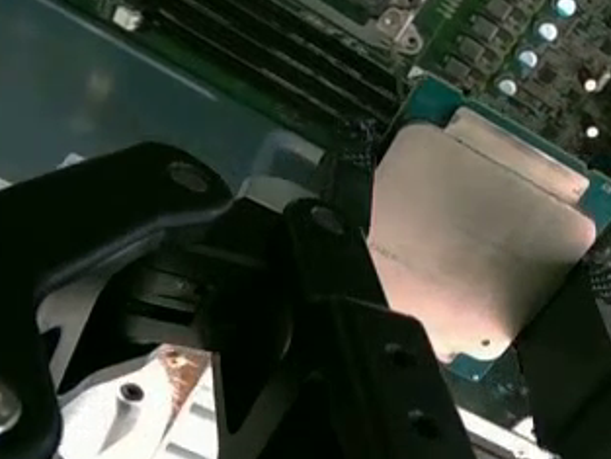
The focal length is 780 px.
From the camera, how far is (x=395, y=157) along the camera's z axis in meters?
0.136

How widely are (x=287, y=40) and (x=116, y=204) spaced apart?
0.258 m

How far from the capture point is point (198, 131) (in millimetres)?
346

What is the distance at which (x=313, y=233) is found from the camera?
0.105 m

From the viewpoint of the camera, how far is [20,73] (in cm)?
34.1

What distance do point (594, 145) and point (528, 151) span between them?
0.231m

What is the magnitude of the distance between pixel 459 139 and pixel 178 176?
0.052 m

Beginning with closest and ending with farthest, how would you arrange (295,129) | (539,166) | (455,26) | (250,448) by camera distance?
(250,448) < (539,166) < (455,26) < (295,129)

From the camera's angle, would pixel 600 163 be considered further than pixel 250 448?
Yes

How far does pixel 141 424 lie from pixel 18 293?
38.1 cm

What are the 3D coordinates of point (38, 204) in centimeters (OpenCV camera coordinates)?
(-3.0, -0.3, 9.2)

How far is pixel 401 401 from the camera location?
0.077 meters

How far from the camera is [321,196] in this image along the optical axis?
12.7 cm

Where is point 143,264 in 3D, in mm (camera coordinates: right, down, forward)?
(-20, 5, 101)

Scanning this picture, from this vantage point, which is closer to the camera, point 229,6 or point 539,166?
point 539,166

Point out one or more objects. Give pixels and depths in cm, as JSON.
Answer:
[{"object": "cpu", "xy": [475, 233], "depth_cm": 14.1}]

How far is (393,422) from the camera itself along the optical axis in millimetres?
74

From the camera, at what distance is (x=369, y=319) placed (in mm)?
88
